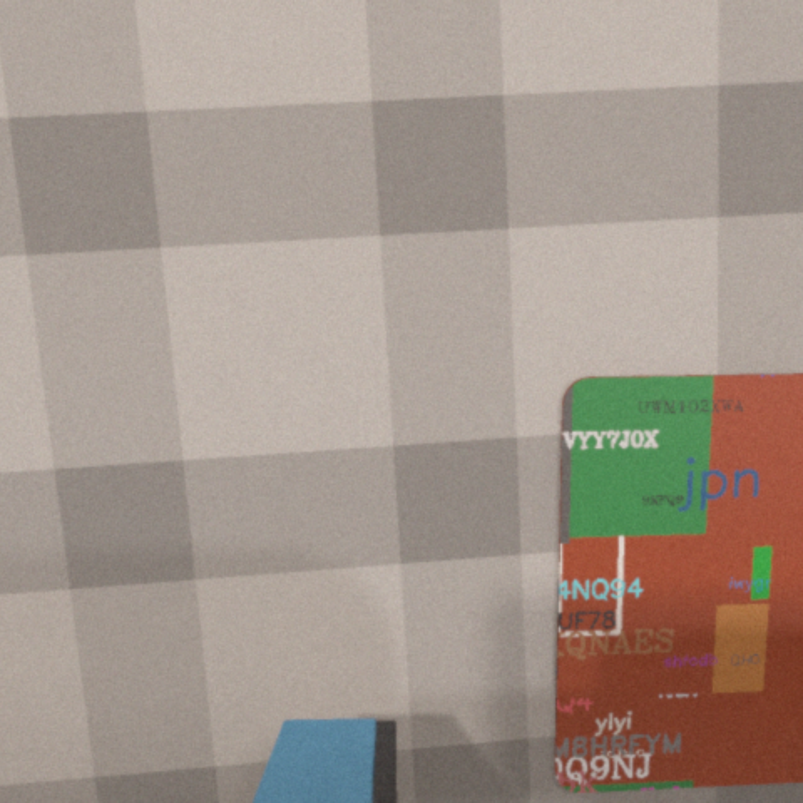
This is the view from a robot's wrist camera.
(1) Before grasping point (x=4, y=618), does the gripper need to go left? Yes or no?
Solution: Yes
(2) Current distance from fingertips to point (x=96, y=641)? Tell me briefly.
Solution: About 7.8 cm from point (x=96, y=641).
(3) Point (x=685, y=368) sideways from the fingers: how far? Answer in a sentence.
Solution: It comes to 0.4 cm left.
